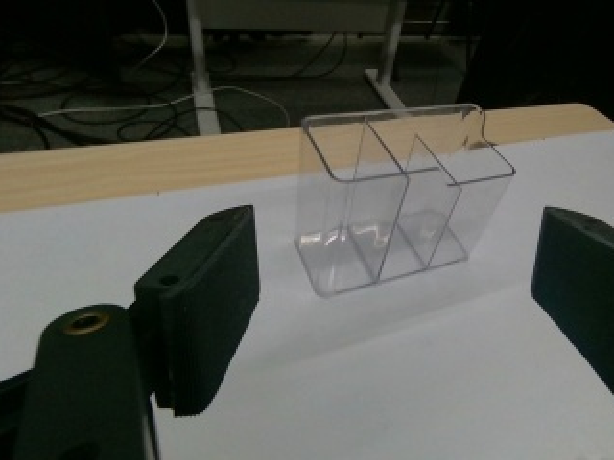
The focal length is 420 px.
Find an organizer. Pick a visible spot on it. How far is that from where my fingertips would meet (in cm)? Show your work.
Where the fingertips would meet: pixel (408, 254), depth ≈ 11.2 cm
Organizer: pixel (400, 202), depth ≈ 23.6 cm
Forward = object depth - fingertip depth = 23.6 - 11.2 = 12.4 cm
Right of the fingertips ≈ 0.7 cm
Down from the fingertips ≈ -2.2 cm
Total distance = √(forward² + right² + down²) = √(12.4² + 0.7² + (-2.2)²) = 12.6 cm
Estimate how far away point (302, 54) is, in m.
2.030
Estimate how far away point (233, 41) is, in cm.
201.3
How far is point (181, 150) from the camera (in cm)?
39.6
